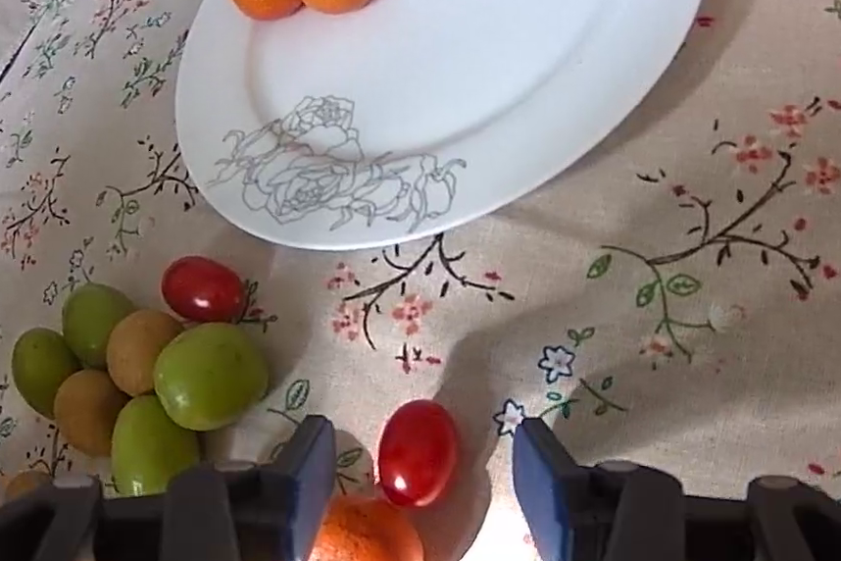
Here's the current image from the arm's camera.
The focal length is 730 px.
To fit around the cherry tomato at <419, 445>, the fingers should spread 1.9 centimetres.
